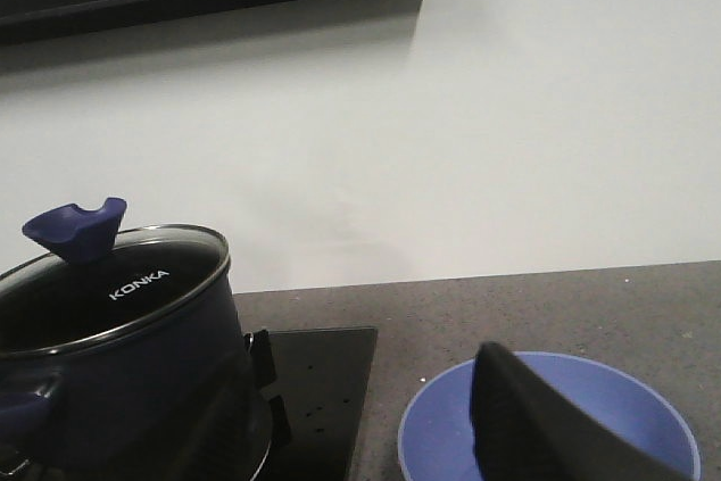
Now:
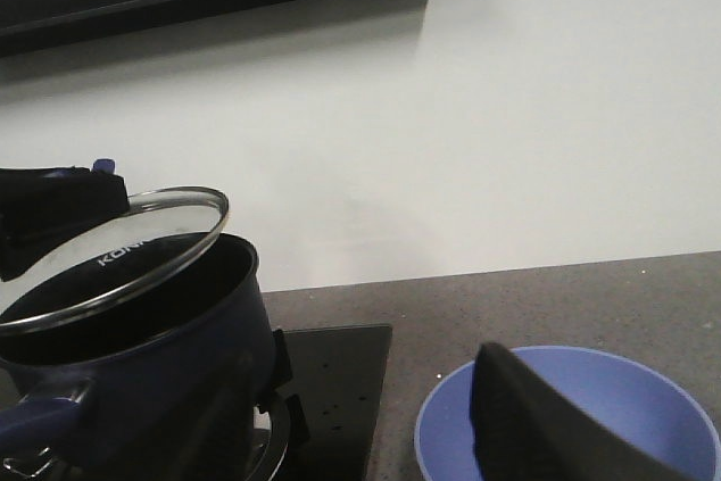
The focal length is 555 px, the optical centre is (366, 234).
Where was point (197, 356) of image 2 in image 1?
[181, 355]
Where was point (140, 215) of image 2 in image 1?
moved
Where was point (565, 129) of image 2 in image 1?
[553, 137]
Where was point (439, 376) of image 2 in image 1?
[423, 380]
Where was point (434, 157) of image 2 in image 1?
[424, 161]
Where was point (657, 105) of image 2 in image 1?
[644, 116]
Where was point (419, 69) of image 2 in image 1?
[410, 74]
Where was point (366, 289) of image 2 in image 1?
[352, 291]
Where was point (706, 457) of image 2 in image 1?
[685, 465]
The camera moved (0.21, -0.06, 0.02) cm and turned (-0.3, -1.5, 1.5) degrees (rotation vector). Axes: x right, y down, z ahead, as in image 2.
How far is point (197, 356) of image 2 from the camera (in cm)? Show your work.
Match in image 1: (181, 355)
Lens distortion: small
Corrected for the turn = (181, 355) rotated by (0.3, 1.5, -1.5) degrees = (200, 356)
Parallax in x = 200 − 197 = 3 px, too small to triangulate
Estimated depth ≈ 32.4 cm
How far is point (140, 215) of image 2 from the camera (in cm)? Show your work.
Match in image 1: it moved, so can't triangulate
Estimated depth ≈ 37.8 cm
